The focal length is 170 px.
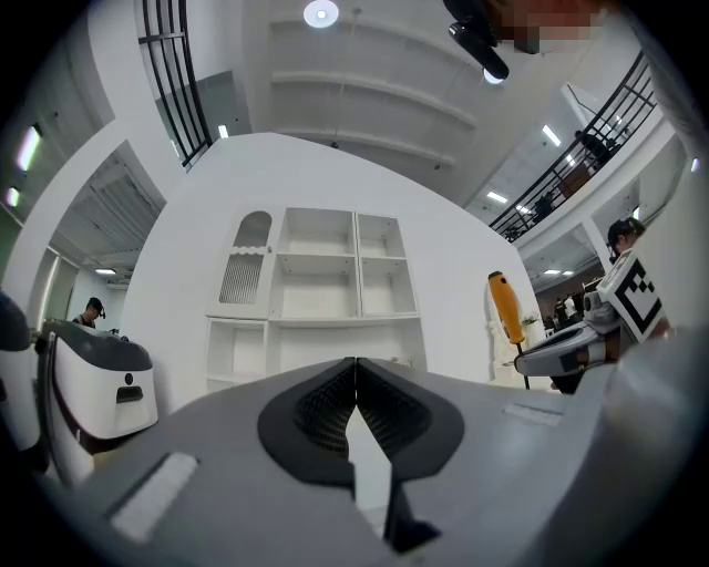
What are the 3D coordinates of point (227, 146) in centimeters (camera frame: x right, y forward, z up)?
(-151.2, 135.0, 158.8)

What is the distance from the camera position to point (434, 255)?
4.019 ft

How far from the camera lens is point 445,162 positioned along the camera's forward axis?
3.967 metres

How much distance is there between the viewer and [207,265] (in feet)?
2.740

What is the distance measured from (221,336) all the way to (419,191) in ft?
6.459

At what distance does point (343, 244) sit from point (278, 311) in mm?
589

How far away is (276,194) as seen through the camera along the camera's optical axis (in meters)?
1.145

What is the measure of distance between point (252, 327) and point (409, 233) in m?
1.220

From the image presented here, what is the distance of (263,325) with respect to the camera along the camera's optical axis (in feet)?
2.034

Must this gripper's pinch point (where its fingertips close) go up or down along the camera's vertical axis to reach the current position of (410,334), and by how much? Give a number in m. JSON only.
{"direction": "down", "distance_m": 0.230}

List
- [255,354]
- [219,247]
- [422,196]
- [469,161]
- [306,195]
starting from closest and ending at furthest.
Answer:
1. [255,354]
2. [219,247]
3. [306,195]
4. [422,196]
5. [469,161]

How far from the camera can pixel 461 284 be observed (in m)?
1.179

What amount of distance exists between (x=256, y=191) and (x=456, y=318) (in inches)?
70.80

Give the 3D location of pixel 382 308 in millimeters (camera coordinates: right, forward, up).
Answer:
(159, 977, -163)

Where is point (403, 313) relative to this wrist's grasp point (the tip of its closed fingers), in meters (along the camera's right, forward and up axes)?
(0.210, 0.628, -0.097)

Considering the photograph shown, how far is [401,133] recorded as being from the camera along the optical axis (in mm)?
3360

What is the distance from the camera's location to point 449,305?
3.547 feet

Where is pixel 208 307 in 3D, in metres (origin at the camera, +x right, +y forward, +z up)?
(-0.620, 0.567, -0.111)

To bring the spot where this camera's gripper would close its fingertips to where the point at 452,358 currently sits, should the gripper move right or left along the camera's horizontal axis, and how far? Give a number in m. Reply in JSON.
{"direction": "right", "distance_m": 0.615}

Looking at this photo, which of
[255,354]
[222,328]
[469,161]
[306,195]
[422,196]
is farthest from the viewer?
[469,161]

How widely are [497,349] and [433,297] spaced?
25.74 inches

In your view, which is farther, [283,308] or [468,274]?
[468,274]

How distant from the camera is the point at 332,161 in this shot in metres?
1.463

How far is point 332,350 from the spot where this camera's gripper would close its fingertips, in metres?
0.807

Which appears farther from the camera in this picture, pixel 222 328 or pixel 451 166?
pixel 451 166

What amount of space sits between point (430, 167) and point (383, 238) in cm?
473.7

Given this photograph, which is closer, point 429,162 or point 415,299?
point 415,299
